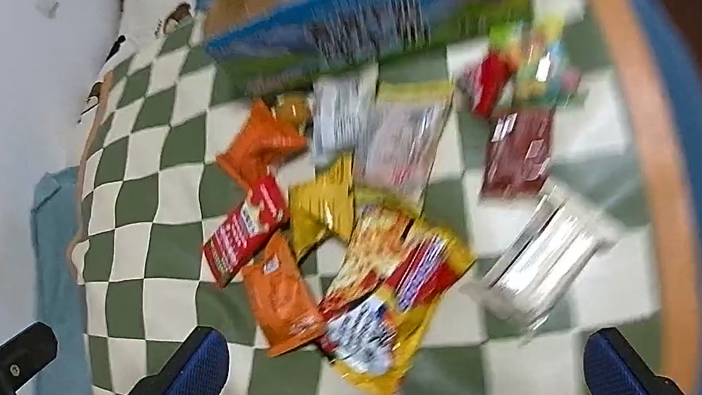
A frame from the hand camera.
<question>Image question: is the large yellow-red bag seen at (394, 290) up or down from the dark red bar seen at (517, 151)?
(a) up
(b) down</question>
<answer>(b) down</answer>
<question>The yellow bag seen at (323, 207) is where the dark red bar seen at (517, 151) has to end up. Which way does it move, left or right?
(a) right
(b) left</question>
<answer>(b) left</answer>
<question>Moving the orange packet seen at (283, 290) toward the yellow bag seen at (323, 207): up or down, as seen in the picture?
(a) up
(b) down</question>
<answer>(a) up</answer>
<question>Tell me: right or left, which way does the red packet seen at (243, 232) have to move to be centred across the width of the photo?
(a) left
(b) right</question>
<answer>(b) right</answer>
<question>Is the dark red bar seen at (517, 151) wider than 2.1 cm in width?
(a) No
(b) Yes</question>
<answer>(b) Yes</answer>
<question>As the camera sees it, how much left or right, up or down, and forward or back does the red packet seen at (243, 232) need to travel to get to the orange packet seen at (283, 290)?
(a) right 5 cm, down 5 cm and back 3 cm
(b) right 5 cm, up 5 cm and back 3 cm
(c) left 5 cm, down 5 cm and back 3 cm
(d) left 5 cm, up 5 cm and back 3 cm</question>
<answer>(a) right 5 cm, down 5 cm and back 3 cm</answer>
<question>The large yellow-red bag seen at (394, 290): which way does the orange packet seen at (283, 290) have to move to get there, right or left?
(a) right
(b) left</question>
<answer>(a) right</answer>
